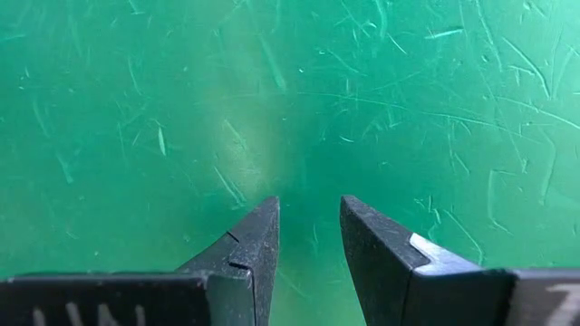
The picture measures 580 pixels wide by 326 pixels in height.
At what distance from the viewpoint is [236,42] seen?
4.88 inches

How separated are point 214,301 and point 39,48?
0.153 meters

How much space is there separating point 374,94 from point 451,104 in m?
0.031

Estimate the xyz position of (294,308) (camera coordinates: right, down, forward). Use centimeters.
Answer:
(0.3, 6.0, 12.2)

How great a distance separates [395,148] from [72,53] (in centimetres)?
14.6

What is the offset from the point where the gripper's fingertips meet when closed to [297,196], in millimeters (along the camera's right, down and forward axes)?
(-7, -5, 13)

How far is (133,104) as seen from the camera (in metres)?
0.127

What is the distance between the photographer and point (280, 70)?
0.123m

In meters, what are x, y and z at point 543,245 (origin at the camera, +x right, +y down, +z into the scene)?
(0.101, 0.033, 0.115)

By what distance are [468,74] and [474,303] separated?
0.104 m

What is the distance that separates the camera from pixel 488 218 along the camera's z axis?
0.117 m

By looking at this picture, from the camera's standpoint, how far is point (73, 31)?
0.129 metres

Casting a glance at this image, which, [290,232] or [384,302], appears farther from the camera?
[290,232]

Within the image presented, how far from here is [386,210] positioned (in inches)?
4.73

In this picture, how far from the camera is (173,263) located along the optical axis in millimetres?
126

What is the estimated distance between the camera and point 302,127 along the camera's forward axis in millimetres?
122

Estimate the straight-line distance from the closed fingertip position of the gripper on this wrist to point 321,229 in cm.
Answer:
1.6

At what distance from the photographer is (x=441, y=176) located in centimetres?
11.9

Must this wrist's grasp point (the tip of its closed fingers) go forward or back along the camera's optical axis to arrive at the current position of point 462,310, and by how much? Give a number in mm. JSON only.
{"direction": "back", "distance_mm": 65}

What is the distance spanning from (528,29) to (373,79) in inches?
2.51

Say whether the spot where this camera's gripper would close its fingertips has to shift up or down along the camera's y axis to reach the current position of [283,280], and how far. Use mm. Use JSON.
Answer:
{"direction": "down", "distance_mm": 30}

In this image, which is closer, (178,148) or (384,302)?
(384,302)

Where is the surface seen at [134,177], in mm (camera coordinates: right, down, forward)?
(-67, 6, 127)
